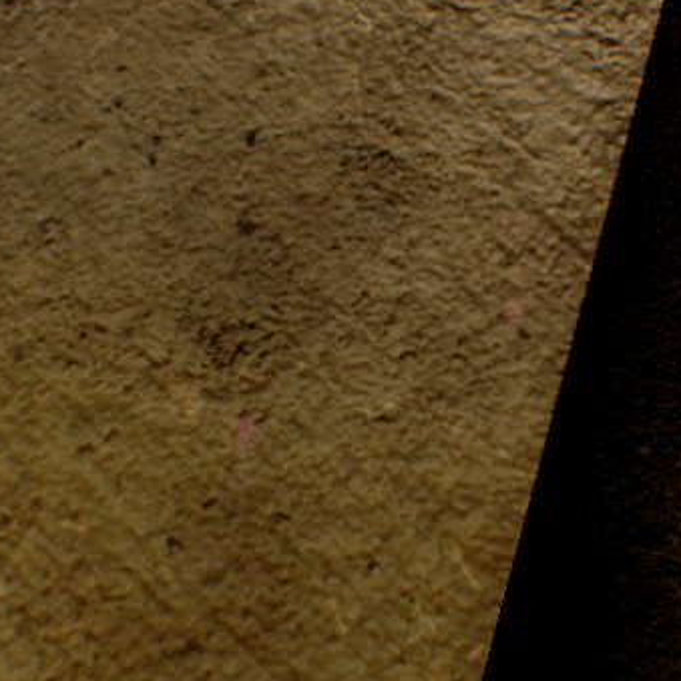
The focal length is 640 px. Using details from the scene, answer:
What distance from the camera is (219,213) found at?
1.40m

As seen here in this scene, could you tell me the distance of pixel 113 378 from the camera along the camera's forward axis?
1.34 meters

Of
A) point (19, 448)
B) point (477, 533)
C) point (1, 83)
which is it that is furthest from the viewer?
point (1, 83)

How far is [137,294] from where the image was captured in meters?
1.38

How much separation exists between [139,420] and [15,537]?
1.05 ft

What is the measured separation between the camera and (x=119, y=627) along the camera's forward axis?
48.1 inches

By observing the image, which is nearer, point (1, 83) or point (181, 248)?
point (181, 248)

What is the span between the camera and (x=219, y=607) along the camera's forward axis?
120 centimetres

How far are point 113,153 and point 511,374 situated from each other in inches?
38.5

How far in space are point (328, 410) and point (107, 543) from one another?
0.49m

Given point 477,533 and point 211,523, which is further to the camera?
point 211,523

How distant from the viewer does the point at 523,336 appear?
4.05ft

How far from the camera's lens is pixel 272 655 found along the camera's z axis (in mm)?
1166

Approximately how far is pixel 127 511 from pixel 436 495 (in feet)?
1.95

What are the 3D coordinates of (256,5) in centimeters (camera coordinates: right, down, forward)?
(-18, -76, 151)

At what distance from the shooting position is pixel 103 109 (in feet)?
4.92

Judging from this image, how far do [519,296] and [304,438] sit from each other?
1.67ft

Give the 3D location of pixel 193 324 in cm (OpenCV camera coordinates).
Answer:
(-29, -3, 134)

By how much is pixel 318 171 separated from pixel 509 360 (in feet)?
1.86

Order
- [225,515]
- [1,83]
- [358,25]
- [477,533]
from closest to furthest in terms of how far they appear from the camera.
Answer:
[477,533] < [225,515] < [358,25] < [1,83]

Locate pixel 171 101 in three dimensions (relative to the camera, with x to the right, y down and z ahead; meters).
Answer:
(-0.36, -0.52, 1.48)

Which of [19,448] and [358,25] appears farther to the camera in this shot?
[358,25]

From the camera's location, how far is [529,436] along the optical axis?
1.19m
